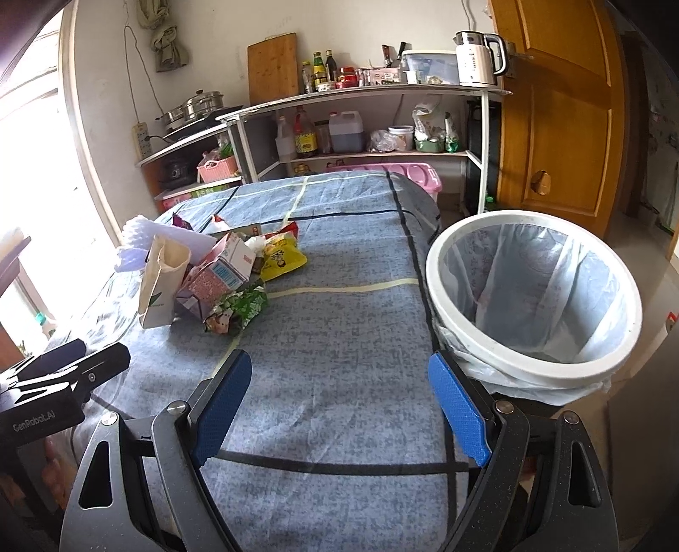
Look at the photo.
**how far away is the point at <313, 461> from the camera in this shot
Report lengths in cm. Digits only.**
12.4

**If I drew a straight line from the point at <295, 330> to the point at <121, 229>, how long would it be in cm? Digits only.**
148.7

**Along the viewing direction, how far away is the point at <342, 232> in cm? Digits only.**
31.1

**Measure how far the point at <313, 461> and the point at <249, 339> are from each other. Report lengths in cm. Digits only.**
11.5

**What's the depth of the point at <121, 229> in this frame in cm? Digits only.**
105.6

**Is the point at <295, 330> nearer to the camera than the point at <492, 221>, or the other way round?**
point at <295, 330>

